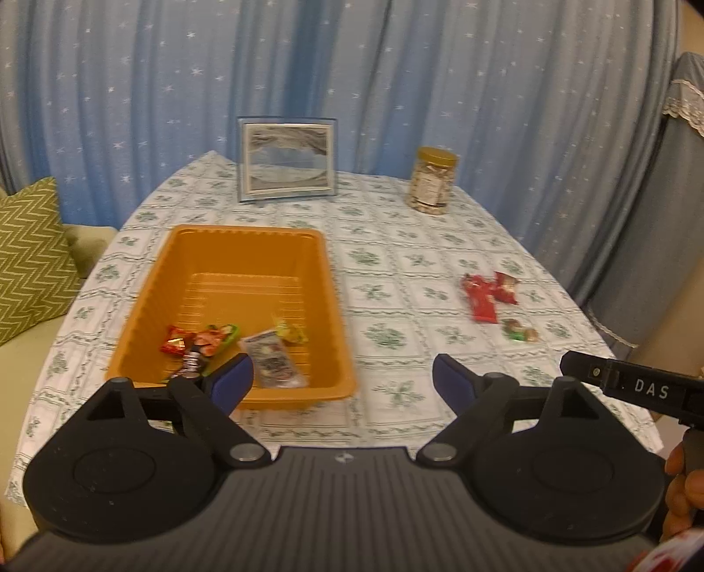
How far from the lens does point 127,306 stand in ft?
1.188

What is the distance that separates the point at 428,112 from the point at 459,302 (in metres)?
0.656

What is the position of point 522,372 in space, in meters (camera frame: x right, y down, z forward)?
(0.237, 0.123, 0.375)

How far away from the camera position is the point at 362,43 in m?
0.682

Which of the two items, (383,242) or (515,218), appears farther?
(515,218)

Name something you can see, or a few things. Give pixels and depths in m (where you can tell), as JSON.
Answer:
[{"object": "table", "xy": [396, 247], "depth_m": 0.583}, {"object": "gold-lidded jar", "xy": [432, 181], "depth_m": 0.695}, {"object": "orange tray", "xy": [312, 286], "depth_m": 0.408}, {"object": "green zigzag cushion", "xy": [31, 251]}]

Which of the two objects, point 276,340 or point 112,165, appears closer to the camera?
point 276,340

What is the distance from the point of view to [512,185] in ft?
3.433

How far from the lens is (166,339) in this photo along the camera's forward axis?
32.0 centimetres

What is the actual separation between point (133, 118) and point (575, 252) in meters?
1.768

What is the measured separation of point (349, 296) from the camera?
17.89 inches

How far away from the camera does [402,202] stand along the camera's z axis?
0.770 m

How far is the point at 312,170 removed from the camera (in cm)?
67.3

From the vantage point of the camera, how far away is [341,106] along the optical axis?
2.603ft

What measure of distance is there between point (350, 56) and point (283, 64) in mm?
187

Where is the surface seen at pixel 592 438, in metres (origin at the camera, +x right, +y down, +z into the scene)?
(0.057, 0.037, 0.052)

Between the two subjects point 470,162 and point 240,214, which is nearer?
point 240,214

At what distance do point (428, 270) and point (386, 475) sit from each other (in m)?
0.505
